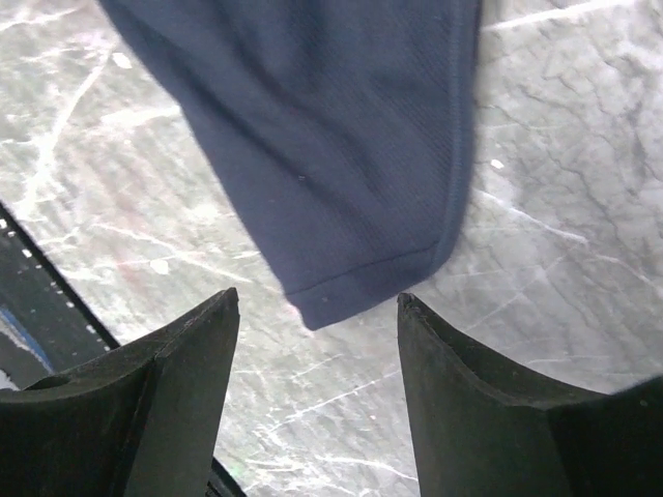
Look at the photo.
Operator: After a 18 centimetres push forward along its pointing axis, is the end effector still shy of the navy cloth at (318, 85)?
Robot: No.
